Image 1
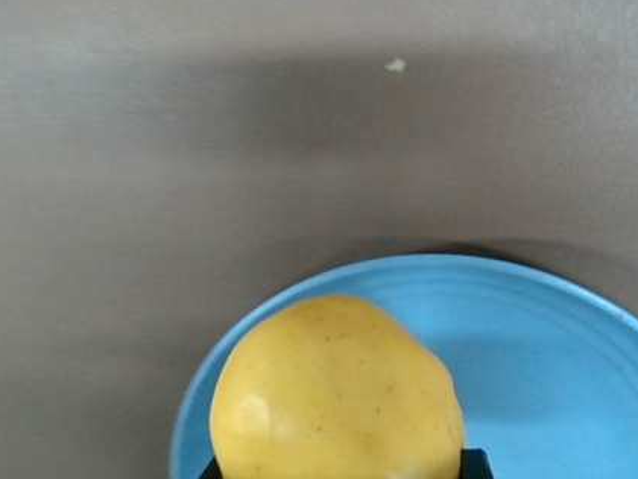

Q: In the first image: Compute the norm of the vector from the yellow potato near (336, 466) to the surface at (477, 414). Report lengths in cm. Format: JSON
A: {"estimate_cm": 9.6}
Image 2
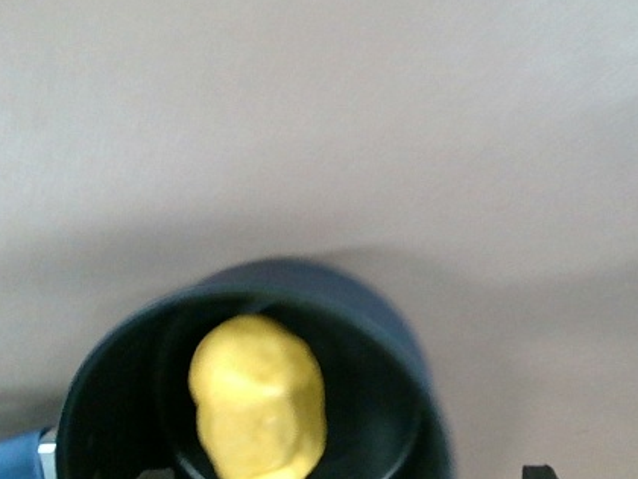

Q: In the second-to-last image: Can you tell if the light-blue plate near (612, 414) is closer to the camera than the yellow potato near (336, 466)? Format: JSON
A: {"estimate": false}
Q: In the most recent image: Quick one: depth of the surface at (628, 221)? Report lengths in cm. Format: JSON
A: {"estimate_cm": 28.9}
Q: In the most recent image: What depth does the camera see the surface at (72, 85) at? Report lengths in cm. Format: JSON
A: {"estimate_cm": 31.6}
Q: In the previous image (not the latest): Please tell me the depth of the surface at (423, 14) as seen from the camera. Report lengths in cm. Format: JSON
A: {"estimate_cm": 17.7}
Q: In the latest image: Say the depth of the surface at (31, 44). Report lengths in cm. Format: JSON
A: {"estimate_cm": 31.6}
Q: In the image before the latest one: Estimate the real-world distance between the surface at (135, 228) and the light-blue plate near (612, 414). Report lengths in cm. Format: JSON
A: {"estimate_cm": 18.0}
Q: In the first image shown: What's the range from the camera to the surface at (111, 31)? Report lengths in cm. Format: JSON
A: {"estimate_cm": 21.0}
